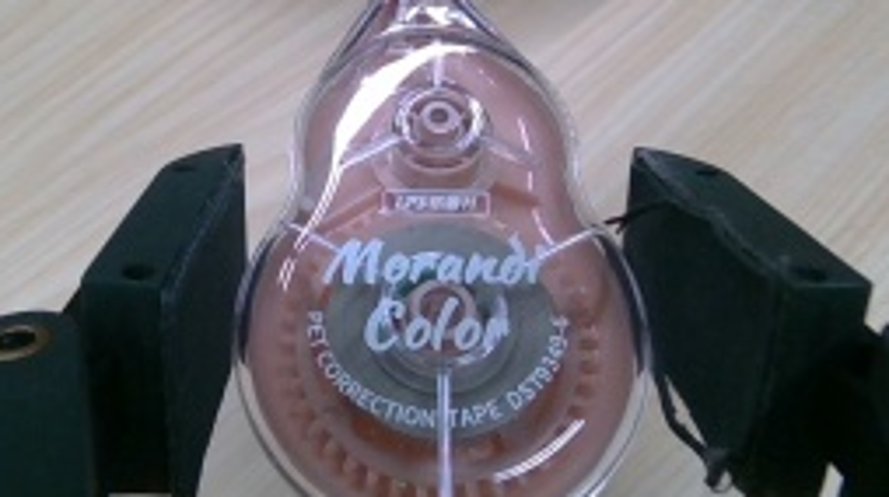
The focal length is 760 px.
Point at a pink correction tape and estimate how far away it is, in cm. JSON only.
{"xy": [439, 344], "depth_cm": 7.6}
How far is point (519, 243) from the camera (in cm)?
8.1
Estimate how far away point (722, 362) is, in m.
0.077
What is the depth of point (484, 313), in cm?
7.7
